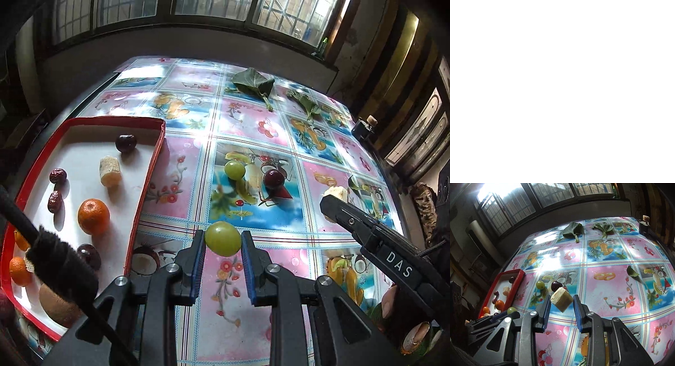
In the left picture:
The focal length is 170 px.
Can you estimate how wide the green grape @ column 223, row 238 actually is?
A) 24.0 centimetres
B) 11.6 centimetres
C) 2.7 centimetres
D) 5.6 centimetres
C) 2.7 centimetres
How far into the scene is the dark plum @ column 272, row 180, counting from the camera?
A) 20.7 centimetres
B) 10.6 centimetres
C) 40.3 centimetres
A) 20.7 centimetres
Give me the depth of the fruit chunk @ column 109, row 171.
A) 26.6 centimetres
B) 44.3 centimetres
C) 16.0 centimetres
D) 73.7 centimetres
C) 16.0 centimetres
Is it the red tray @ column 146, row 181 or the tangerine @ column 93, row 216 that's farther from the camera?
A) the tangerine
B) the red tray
B) the red tray
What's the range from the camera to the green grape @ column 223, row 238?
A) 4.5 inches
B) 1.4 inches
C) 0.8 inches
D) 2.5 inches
A) 4.5 inches
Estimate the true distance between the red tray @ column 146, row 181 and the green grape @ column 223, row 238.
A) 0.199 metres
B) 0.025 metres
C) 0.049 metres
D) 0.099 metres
D) 0.099 metres
